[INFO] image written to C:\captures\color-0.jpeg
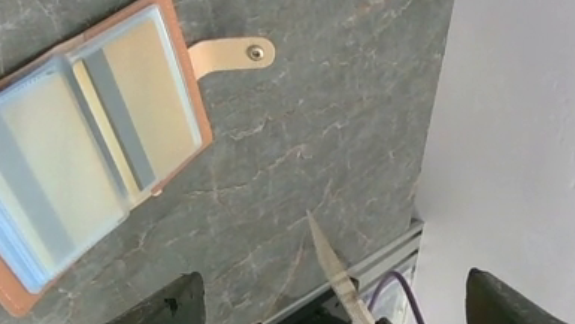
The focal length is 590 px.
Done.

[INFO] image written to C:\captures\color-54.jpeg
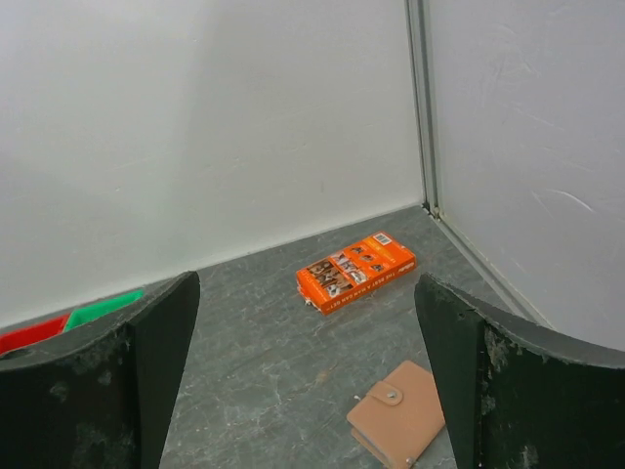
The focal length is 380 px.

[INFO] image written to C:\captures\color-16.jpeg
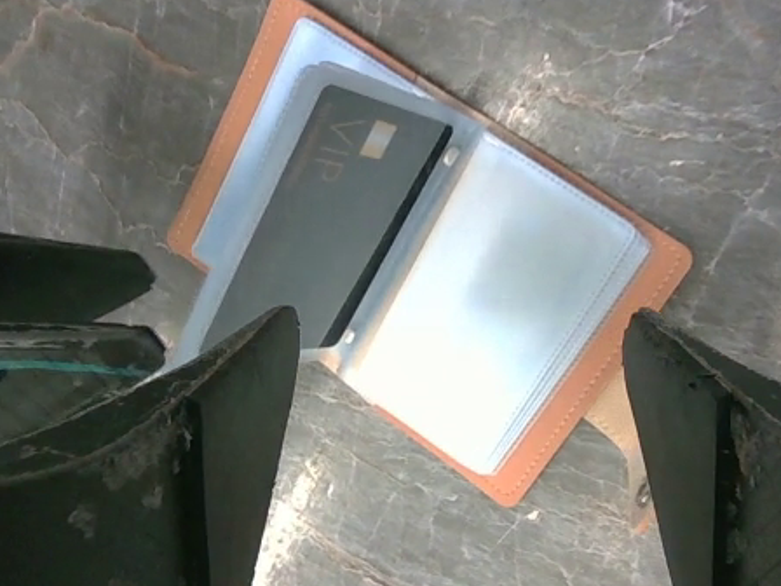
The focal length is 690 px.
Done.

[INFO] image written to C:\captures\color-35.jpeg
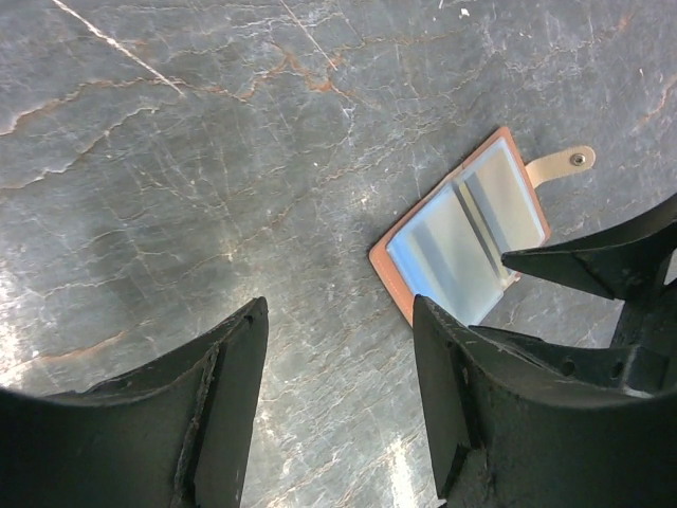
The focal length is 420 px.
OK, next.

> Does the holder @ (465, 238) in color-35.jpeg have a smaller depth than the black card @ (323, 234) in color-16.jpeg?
No
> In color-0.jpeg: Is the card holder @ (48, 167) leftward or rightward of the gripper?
Left
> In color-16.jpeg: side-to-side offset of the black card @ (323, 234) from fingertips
Left by 3.9 cm
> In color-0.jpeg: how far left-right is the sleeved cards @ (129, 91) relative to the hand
Left by 10.9 cm
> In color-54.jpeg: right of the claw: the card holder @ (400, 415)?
Yes
